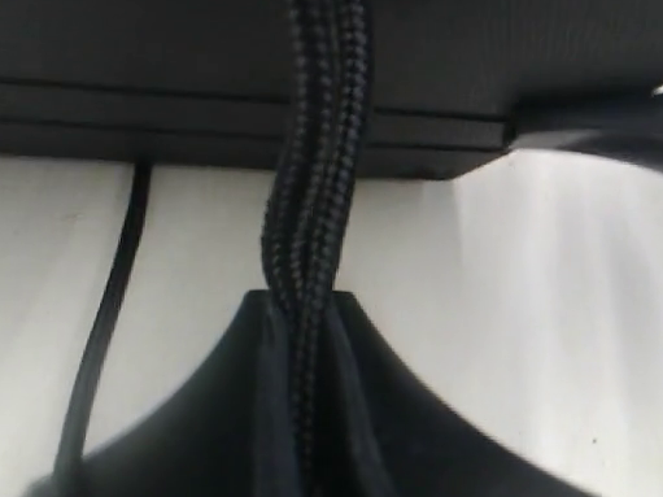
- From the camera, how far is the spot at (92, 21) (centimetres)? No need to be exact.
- 13 centimetres.
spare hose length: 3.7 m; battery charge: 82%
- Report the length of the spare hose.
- 3.7 m
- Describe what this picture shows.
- A black braided cord hangs down in front of a pale surface, with a dark, flat-edged object across the top, a thin black cable at the left and blurry dark gripper-like shapes at the bottom.
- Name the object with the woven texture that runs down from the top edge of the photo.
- It looks like a black braided cord or strap.
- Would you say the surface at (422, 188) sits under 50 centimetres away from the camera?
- Yes.
